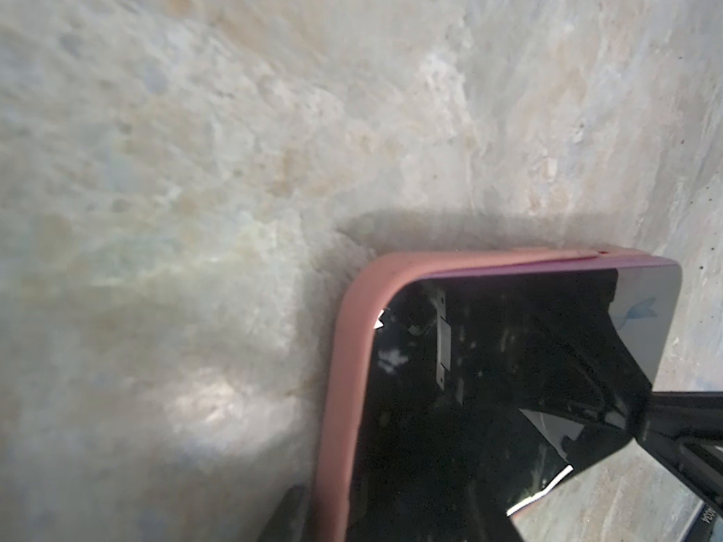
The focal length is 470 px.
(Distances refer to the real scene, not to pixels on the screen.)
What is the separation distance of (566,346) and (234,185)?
101mm

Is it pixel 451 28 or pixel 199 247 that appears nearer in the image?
pixel 199 247

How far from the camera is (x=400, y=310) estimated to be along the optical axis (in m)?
0.09

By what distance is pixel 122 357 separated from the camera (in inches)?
2.86

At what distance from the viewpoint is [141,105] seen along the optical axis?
66 mm

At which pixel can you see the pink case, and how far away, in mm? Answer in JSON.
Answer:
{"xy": [336, 390], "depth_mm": 93}

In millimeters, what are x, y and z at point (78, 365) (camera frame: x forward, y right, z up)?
(69, -40, -12)

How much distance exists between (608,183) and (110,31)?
0.15 metres

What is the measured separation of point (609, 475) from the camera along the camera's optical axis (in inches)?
8.70

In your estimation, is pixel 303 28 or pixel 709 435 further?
pixel 709 435

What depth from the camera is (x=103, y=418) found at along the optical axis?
2.87 inches

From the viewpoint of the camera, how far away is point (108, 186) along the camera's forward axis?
0.07 m

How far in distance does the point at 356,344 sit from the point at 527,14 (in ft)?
0.29

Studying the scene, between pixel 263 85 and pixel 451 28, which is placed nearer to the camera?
pixel 263 85

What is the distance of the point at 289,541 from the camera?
80mm

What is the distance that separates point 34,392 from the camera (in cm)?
6.7

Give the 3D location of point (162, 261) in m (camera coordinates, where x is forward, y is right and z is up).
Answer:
(0.073, -0.030, 0.002)

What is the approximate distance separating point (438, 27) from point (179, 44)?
5.4 centimetres
